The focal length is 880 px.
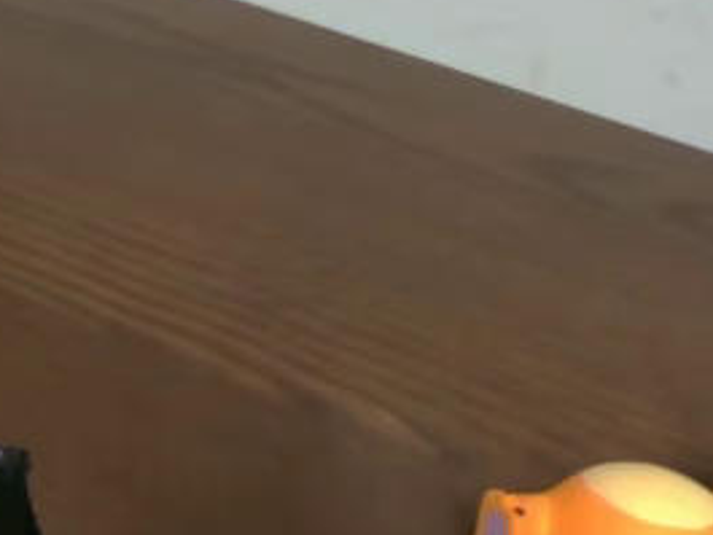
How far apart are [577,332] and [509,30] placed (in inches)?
10.57

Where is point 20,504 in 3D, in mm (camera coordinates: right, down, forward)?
(-36, 25, 100)

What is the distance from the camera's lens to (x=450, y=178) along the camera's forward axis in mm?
492

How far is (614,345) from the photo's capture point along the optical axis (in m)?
0.398

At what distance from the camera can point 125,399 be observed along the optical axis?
12.82 inches

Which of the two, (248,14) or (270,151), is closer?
(270,151)

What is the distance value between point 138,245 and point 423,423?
0.499 ft

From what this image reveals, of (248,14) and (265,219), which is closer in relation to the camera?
(265,219)

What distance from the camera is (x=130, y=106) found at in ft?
1.636

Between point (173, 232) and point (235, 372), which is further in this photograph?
point (173, 232)

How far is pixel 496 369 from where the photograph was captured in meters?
0.371

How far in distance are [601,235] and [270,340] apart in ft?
0.673

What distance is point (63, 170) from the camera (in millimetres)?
436

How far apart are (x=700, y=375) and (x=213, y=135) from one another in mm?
282

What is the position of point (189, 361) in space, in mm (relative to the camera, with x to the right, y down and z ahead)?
(-63, 35, 347)

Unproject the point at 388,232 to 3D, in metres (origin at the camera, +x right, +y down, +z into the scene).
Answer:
(0.017, -0.018, 0.439)

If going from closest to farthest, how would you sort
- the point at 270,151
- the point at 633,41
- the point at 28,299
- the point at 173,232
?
1. the point at 28,299
2. the point at 173,232
3. the point at 270,151
4. the point at 633,41

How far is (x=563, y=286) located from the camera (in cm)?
42.8

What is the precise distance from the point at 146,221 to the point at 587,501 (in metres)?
0.253

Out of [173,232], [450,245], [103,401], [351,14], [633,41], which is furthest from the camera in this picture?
[351,14]

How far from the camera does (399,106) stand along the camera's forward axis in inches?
21.93

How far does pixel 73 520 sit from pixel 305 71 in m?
0.360

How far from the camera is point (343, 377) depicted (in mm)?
354
